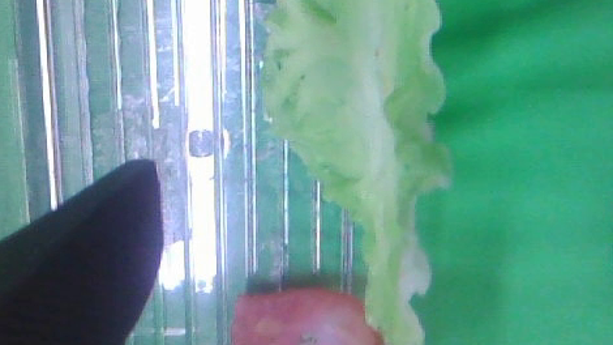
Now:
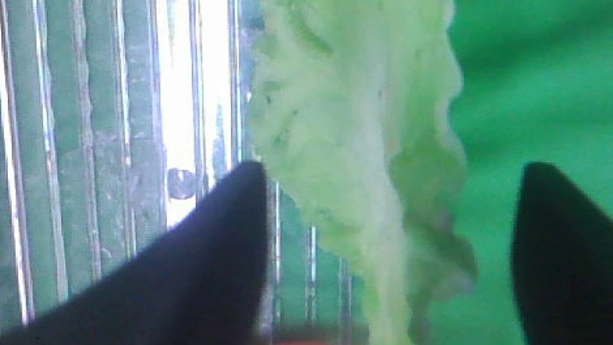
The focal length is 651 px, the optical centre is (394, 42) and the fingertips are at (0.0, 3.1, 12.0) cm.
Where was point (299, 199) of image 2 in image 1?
[305, 155]
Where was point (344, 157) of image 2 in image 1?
[346, 114]
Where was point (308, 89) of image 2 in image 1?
[314, 55]
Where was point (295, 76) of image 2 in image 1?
[303, 44]
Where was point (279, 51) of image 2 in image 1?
[289, 22]
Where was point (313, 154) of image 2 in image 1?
[318, 114]
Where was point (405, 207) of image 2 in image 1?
[396, 138]
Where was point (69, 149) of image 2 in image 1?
[101, 112]
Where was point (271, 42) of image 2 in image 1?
[282, 14]
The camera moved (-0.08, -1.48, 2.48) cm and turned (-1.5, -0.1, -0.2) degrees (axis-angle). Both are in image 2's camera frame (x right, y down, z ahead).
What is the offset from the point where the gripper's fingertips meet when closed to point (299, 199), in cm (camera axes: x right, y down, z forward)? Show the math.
Match in image 1: (305, 155)
Lens distortion: small
With the camera's turn undone = (305, 155) rotated by (1.5, 0.1, 0.2) degrees = (306, 137)
Shift in y = 137 - 199 = -62 px
Pixels from centre = 137 - 42 = 95 px
Depth = (focal length · move down - pixels from centre · move ahead) / shift = (651 · (-1.48) - 95 · 2.48) / (-62) = (-963.48 - 235.6) / (-62) = -1199.08 / (-62) = 19.3 cm
Right of the camera = (x - centre x) · depth / focal length = (299 - 394) · 19.3 / 651 = -2.8 cm
Down from the camera = (y - centre y) · depth / focal length = (199 - 42) · 19.3 / 651 = 4.7 cm
From the fingertips = (right, down, depth) - fingertips = (-2.8, 4.7, 19.3) - (0.0, 3.1, 12.0) = (-2.8, 1.6, 7.3) cm
Between the fingers? no
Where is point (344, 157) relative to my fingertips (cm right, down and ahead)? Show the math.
Match in image 1: (346, 114)
Lens distortion: small
With the camera's turn undone = (346, 114) rotated by (1.5, 0.1, 0.2) degrees = (347, 97)
Shift in y = 97 - 157 = -60 px
Pixels from centre = 97 - 42 = 55 px
Depth = (focal length · move down - pixels from centre · move ahead) / shift = (651 · (-1.48) - 55 · 2.48) / (-60) = (-963.48 - 136.4) / (-60) = -1099.88 / (-60) = 18.3 cm
Right of the camera = (x - centre x) · depth / focal length = (344 - 394) · 18.3 / 651 = -1.4 cm
Down from the camera = (y - centre y) · depth / focal length = (157 - 42) · 18.3 / 651 = 3.2 cm
From the fingertips = (right, down, depth) - fingertips = (-1.4, 3.2, 18.3) - (0.0, 3.1, 12.0) = (-1.4, 0.1, 6.3) cm
Between the fingers? no
